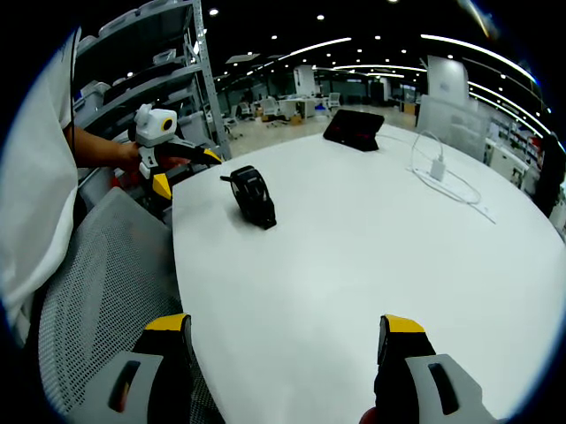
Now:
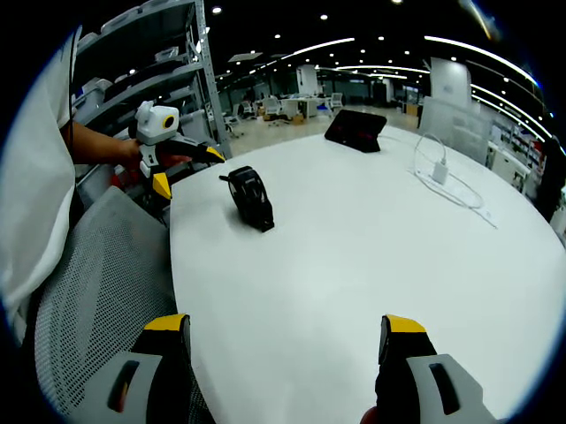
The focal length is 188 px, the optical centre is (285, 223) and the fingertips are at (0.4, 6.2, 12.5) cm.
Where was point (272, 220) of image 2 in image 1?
[274, 218]
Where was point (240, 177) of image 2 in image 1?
[242, 176]
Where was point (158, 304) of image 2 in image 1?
[161, 304]
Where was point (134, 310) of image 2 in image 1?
[138, 309]
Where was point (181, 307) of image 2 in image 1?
[185, 306]
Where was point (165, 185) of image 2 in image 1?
[166, 186]
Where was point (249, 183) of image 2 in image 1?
[252, 182]
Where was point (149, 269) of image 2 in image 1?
[151, 270]
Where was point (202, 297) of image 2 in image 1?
[203, 297]
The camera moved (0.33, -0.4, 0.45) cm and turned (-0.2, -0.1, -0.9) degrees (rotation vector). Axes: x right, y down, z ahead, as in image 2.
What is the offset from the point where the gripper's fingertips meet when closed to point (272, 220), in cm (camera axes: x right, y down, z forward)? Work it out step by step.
In image 1: (274, 218)
Lens distortion: small
Without the rotation = (274, 218) rotated by (0.2, 0.1, 0.9) degrees = (274, 217)
Shift in y = 217 - 220 = -3 px, too small to triangulate
Depth ~ 29.7 cm
Right of the camera = (x - centre x) * depth / focal length = (272 - 285) * 29.7 / 188 = -2.1 cm
Down from the camera = (y - centre y) * depth / focal length = (220 - 223) * 29.7 / 188 = -0.5 cm
From the fingertips = (right, down, depth) - fingertips = (-2.1, -0.5, 29.7) - (0.4, 6.2, 12.5) = (-2.5, -6.7, 17.2) cm
Between the fingers? no
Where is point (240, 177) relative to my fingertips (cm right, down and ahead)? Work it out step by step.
In image 1: (242, 176)
Lens distortion: small
Without the rotation = (242, 176) rotated by (0.2, 0.1, 0.9) degrees = (243, 175)
Shift in x = 243 - 240 = 3 px, too small to triangulate
Depth ~ 27.3 cm
Right of the camera ~ -6.8 cm
Down from the camera ~ -7.1 cm
From the fingertips = (right, down, depth) - fingertips = (-6.8, -7.1, 27.3) - (0.4, 6.2, 12.5) = (-7.2, -13.3, 14.8) cm
Between the fingers? no
